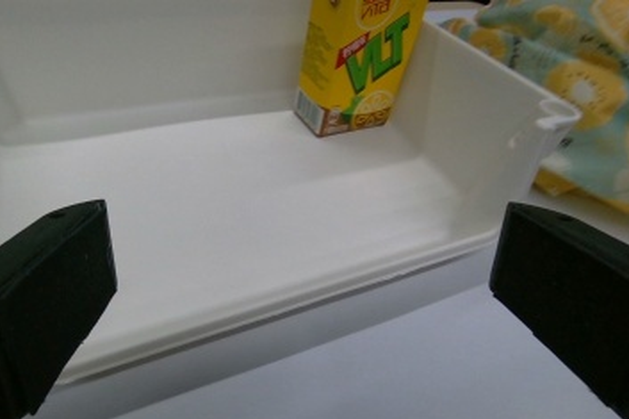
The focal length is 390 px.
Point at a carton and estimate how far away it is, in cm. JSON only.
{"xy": [362, 31], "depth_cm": 24.0}
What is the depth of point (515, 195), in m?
0.194
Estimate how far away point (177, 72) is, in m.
0.283
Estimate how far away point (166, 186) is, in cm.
23.4
